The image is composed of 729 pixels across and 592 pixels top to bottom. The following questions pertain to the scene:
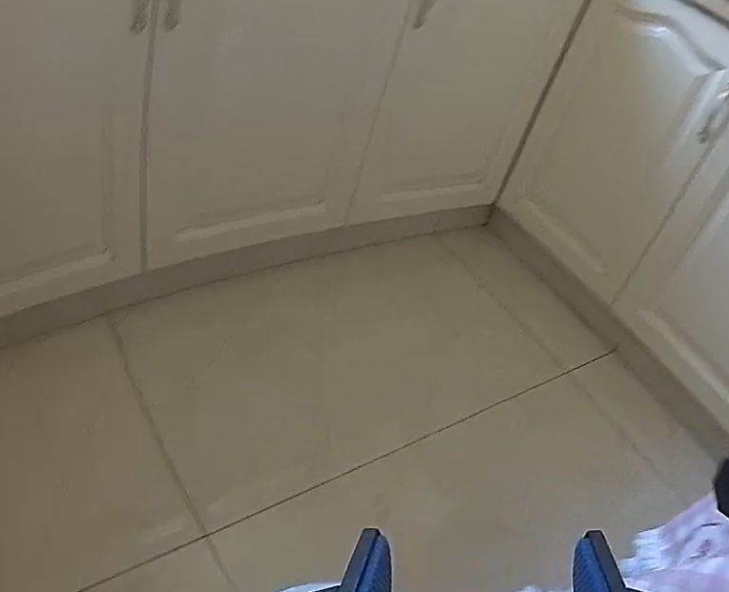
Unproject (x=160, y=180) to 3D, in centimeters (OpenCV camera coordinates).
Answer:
(-33.3, -19.3, 90.9)

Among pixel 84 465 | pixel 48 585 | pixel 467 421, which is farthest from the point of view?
pixel 467 421

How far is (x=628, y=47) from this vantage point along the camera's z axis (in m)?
1.03

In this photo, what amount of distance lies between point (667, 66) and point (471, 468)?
0.84 m

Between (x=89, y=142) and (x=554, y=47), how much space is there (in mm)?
911

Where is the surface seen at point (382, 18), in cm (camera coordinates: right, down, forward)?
(1.0, -46.2, 90.7)

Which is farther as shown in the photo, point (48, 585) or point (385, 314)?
point (385, 314)

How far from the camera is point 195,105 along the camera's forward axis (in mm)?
850

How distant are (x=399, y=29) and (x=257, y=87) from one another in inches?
10.14

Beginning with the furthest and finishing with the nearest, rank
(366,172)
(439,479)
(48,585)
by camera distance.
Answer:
(366,172), (439,479), (48,585)

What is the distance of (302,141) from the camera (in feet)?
3.33

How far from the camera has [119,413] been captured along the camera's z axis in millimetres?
874

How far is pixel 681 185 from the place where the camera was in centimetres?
100.5

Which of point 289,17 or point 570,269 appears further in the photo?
point 570,269

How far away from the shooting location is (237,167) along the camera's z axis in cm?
97.9

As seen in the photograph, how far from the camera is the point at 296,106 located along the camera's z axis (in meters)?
0.95

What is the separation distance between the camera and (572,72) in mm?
1163

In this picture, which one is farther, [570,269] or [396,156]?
[570,269]

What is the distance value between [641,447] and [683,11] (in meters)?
0.87

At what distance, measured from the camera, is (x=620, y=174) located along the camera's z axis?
3.682 feet

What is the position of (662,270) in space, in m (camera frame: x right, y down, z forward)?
(0.591, -0.068, 1.082)

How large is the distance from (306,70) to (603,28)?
2.044 ft

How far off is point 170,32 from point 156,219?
1.071 ft
